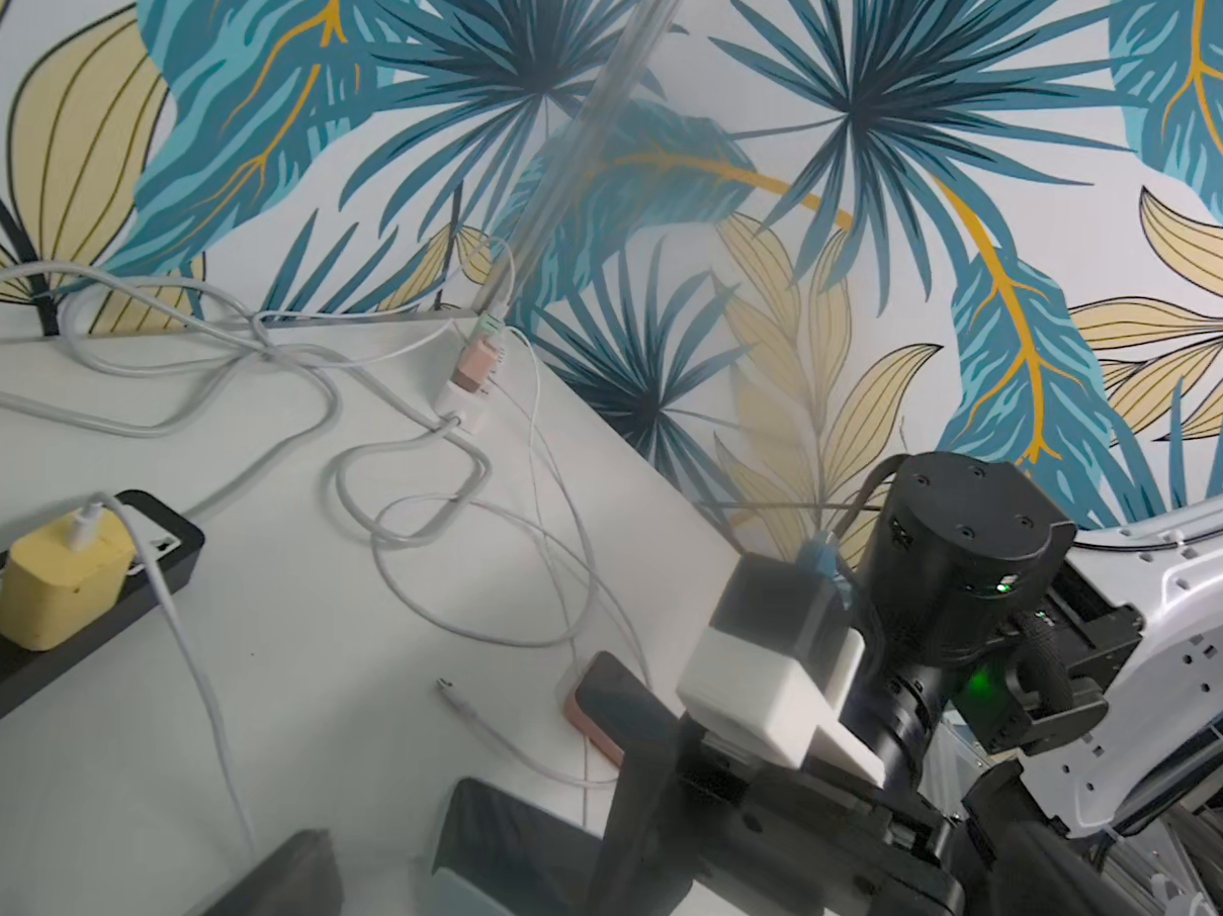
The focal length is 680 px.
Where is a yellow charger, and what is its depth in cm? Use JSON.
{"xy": [69, 562], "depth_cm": 27.8}
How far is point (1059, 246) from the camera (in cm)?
73.9
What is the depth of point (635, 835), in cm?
23.4
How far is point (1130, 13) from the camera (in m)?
0.671
